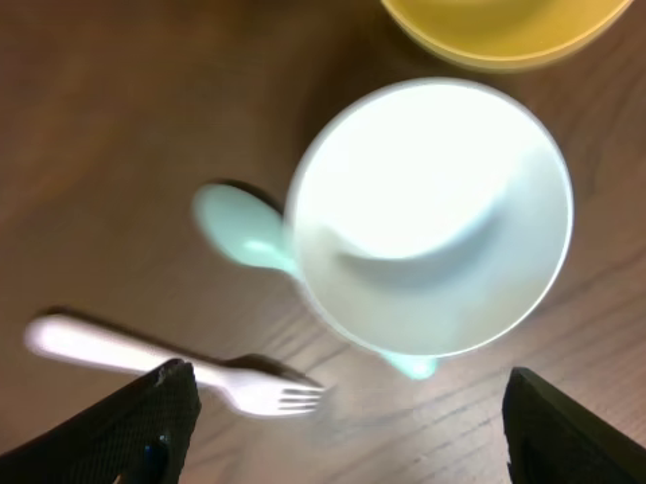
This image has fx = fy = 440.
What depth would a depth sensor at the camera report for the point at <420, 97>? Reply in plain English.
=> Maybe 7.3 inches.
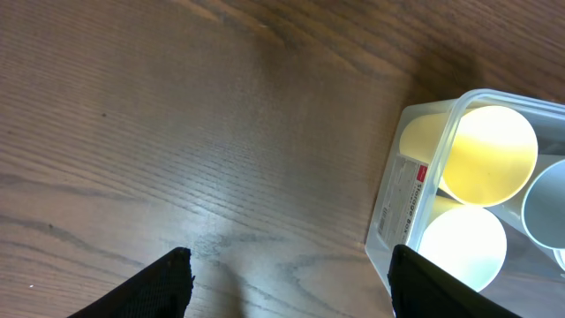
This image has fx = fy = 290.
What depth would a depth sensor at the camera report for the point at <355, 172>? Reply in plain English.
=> Maybe 11.6 inches.
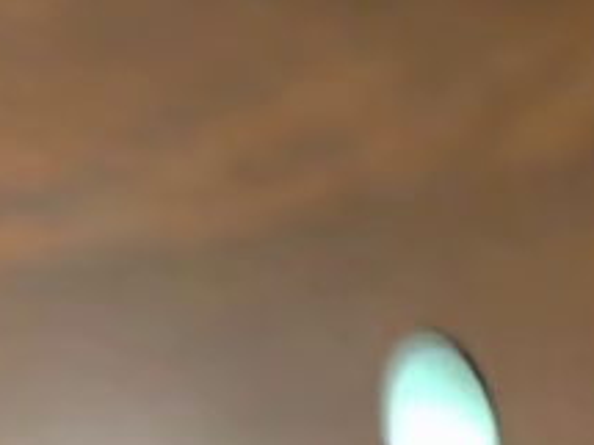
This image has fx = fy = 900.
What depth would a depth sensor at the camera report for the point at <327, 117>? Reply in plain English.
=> Maybe 11.2 inches.
